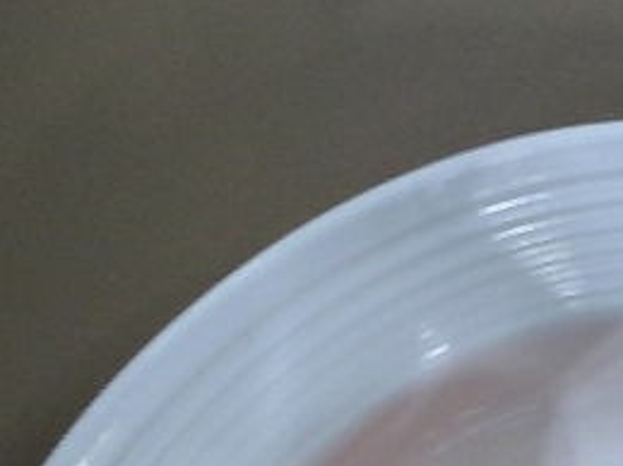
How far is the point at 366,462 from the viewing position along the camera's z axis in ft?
0.570

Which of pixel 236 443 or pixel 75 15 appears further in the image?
pixel 75 15

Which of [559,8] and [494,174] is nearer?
[494,174]

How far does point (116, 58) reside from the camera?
0.608 feet

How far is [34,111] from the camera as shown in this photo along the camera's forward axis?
0.185m

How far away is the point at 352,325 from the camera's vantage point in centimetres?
16.2

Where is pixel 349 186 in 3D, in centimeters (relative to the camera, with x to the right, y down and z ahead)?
(0.7, -0.8, 19.1)

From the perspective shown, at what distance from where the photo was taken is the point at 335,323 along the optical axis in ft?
0.528

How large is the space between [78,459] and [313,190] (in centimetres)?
5.9

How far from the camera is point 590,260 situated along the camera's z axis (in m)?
0.166

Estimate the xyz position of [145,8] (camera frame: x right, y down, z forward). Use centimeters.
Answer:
(-2.7, -3.7, 18.5)

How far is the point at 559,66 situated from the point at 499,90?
0.012 meters

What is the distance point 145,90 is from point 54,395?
52 mm

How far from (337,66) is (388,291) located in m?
0.046

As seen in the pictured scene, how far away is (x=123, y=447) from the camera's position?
158 millimetres

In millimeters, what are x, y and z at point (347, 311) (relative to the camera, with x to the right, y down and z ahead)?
(5, 11, 161)

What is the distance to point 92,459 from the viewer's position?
0.517 feet

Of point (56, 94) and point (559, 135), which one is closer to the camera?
point (559, 135)

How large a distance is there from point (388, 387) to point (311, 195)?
0.131 feet

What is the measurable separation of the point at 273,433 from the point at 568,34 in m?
0.087

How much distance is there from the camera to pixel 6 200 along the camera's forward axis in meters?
0.186
